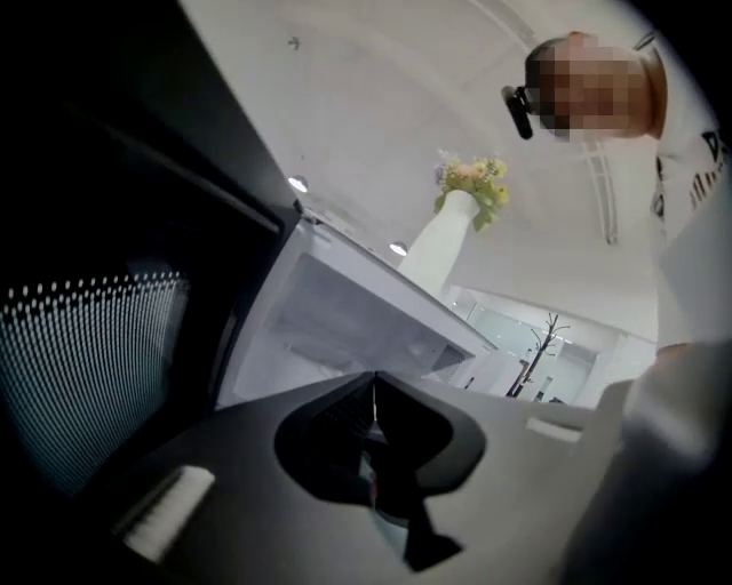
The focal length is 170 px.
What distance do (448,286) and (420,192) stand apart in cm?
227.2

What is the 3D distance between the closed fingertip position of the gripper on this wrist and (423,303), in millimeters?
94

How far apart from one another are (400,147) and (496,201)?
313.3 cm

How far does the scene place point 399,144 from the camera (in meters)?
2.40

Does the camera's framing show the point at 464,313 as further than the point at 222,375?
Yes

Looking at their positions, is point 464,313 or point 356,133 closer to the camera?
point 356,133

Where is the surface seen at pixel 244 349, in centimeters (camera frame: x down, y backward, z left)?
(5.4, -13.2, 11.4)

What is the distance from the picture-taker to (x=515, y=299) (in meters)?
2.48

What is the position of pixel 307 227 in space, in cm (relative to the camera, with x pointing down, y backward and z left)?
(-5.2, -13.4, 5.2)

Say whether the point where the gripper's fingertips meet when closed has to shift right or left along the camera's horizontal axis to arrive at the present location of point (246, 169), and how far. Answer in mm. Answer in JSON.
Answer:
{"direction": "left", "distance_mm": 51}

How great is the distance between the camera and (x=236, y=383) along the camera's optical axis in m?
0.14

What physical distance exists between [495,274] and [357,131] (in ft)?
12.17

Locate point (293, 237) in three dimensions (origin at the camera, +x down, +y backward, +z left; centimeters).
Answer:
(-4.3, -13.1, 6.2)

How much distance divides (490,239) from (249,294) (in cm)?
427.9

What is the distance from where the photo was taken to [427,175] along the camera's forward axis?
108.60 inches

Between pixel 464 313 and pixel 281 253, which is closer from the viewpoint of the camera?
pixel 281 253

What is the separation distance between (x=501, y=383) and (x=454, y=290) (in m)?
4.22

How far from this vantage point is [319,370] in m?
0.30

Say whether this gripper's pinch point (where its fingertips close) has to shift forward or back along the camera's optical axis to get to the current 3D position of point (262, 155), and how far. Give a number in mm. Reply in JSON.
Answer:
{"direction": "back", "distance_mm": 63}

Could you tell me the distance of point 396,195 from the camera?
3.68 metres

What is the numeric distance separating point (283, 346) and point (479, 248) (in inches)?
171.82

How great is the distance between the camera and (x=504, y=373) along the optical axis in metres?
0.21

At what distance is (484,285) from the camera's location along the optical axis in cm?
307.7

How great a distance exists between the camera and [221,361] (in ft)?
0.36

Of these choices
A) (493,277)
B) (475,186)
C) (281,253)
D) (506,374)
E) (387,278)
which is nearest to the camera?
(281,253)

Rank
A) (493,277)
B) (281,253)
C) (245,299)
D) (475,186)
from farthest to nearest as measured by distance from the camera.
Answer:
(493,277), (475,186), (281,253), (245,299)

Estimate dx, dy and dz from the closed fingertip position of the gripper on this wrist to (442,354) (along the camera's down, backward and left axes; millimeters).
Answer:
(66, -183, -124)
